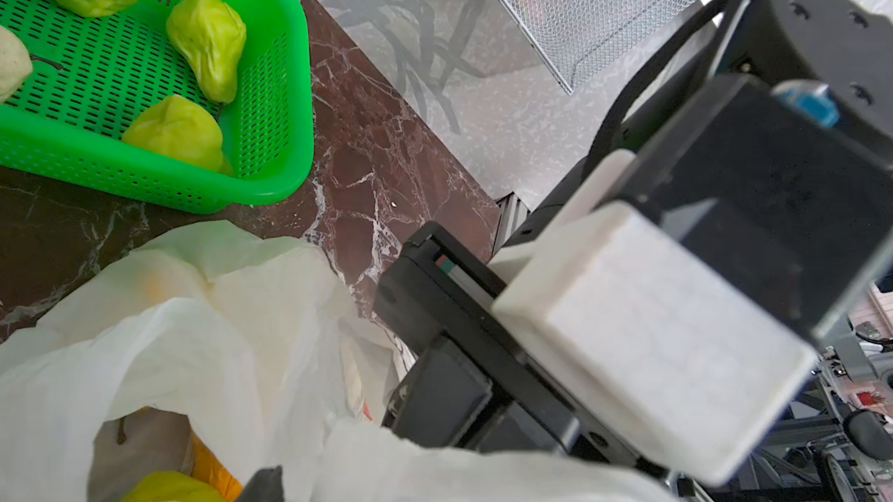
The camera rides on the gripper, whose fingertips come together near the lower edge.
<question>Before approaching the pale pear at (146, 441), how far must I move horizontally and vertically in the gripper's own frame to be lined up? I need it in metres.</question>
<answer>Shift 0.160m to the left and 0.145m down.</answer>
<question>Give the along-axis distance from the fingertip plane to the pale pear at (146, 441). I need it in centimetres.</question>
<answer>13.3cm along the approach axis.</answer>
